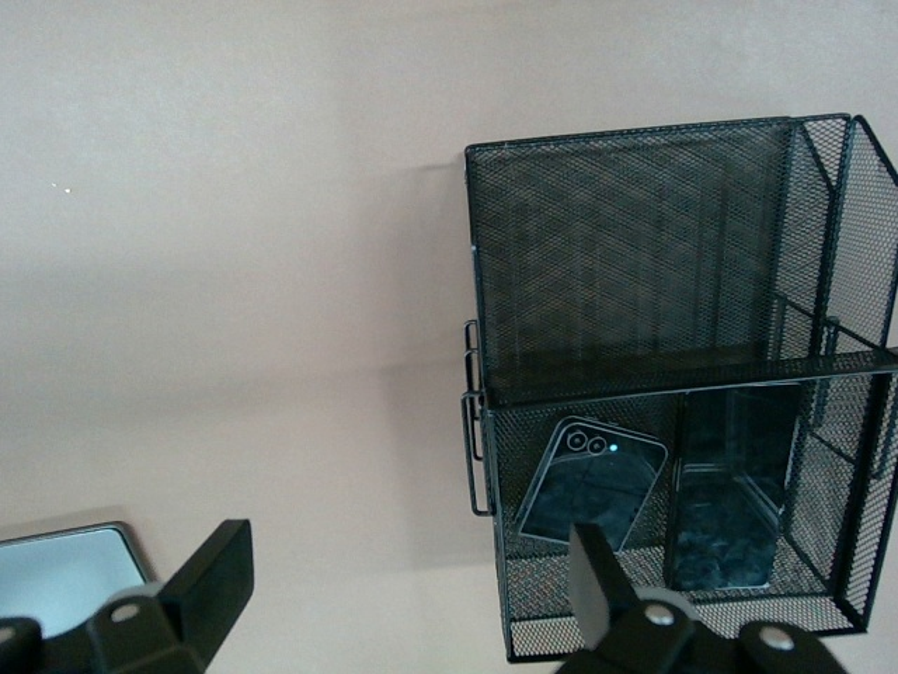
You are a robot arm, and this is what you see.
Is the small black phone at [590, 480] farther from the right or left edge of the photo?
Left

After a horizontal flip of the picture, would the small black phone at [590, 480] sit further to the right or left than the long black phone at [727, 485]?
Right

From the camera's perspective, if the gripper moves sideways to knock the long black phone at [727, 485] aside, is the gripper side closest to the long black phone at [727, 485] its left or right?
Right

